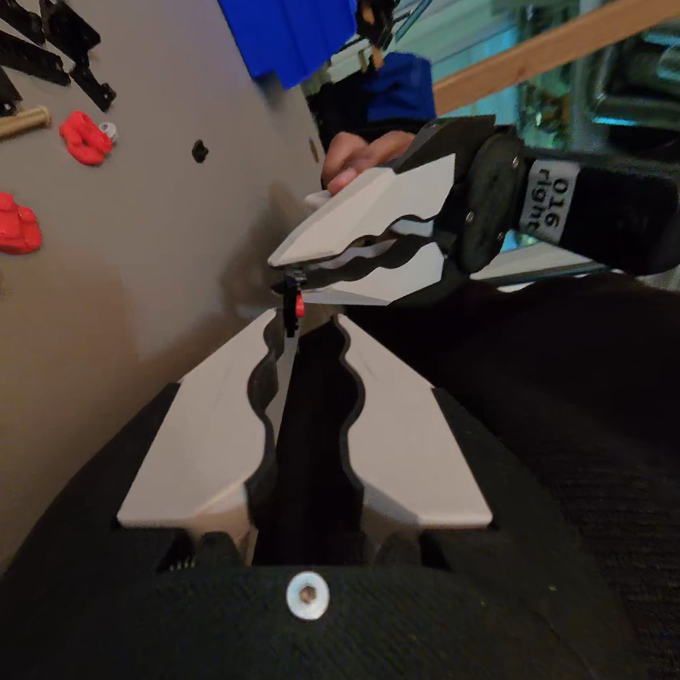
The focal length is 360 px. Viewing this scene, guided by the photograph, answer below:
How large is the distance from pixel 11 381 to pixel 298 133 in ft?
1.493

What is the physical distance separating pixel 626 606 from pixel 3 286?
255 millimetres

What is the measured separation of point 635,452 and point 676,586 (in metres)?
0.064

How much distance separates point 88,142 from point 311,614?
17.1 centimetres

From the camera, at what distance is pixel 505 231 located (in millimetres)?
230

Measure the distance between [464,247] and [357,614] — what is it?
193mm

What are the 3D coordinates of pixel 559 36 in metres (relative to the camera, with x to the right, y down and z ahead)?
(1.266, -1.766, 2.280)

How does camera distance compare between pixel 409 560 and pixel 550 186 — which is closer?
pixel 409 560

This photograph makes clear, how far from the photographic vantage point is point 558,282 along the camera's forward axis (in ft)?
1.150

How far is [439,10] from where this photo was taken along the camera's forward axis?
4.726 m

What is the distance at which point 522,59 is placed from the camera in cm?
234.6

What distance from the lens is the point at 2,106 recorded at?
102 mm

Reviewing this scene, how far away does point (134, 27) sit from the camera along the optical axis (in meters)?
0.186

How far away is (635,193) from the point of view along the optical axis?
0.167 meters

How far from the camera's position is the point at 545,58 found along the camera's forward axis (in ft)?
7.676

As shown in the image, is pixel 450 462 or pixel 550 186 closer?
pixel 450 462

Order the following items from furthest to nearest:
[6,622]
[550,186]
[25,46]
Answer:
[550,186]
[25,46]
[6,622]

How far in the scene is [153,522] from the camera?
0.060m

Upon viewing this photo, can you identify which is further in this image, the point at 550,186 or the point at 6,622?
the point at 550,186

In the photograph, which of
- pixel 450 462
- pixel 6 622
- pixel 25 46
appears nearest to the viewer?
pixel 6 622

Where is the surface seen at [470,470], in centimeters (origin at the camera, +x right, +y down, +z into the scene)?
(2.6, 2.7, 7.4)

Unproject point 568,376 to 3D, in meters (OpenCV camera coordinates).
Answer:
(0.150, 0.026, 0.250)

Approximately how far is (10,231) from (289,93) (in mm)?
456
